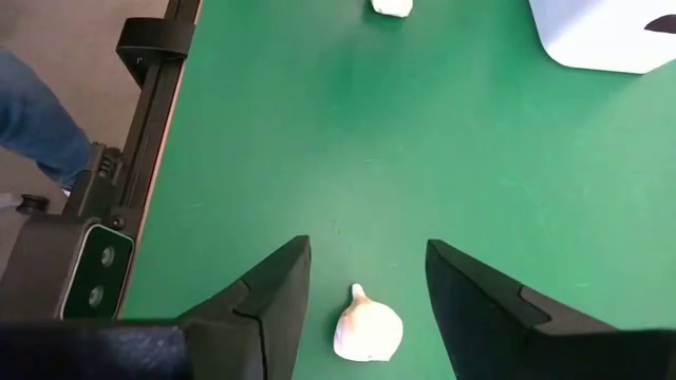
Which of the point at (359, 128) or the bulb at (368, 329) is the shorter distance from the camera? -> the bulb at (368, 329)
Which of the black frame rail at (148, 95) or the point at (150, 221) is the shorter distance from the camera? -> the point at (150, 221)
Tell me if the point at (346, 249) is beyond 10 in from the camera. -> no
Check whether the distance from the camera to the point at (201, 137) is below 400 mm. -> yes
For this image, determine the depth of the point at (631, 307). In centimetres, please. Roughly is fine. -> 24 cm
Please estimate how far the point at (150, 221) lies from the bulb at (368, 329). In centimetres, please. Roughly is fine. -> 13 cm
